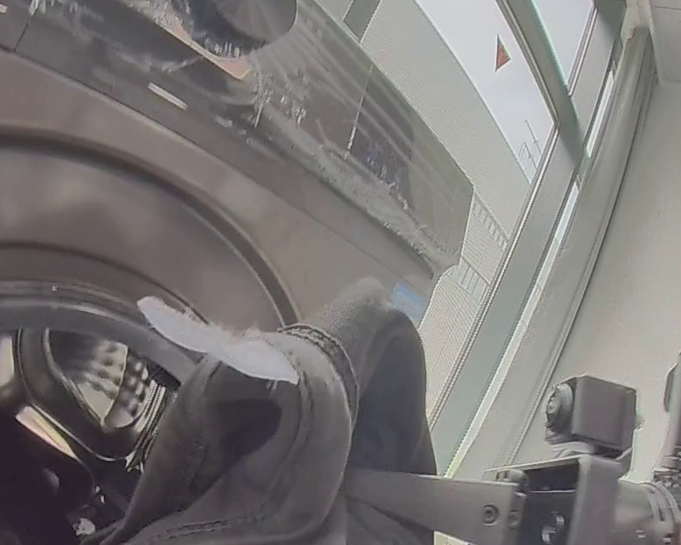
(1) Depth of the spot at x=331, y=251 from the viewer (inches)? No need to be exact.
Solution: 12 in
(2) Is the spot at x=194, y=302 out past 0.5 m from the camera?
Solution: no
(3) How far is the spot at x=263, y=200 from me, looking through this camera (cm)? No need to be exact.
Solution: 26 cm
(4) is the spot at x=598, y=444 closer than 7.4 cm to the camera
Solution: no
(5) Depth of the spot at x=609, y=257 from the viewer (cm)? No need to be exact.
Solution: 222 cm
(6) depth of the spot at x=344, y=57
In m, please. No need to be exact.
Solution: 0.29 m
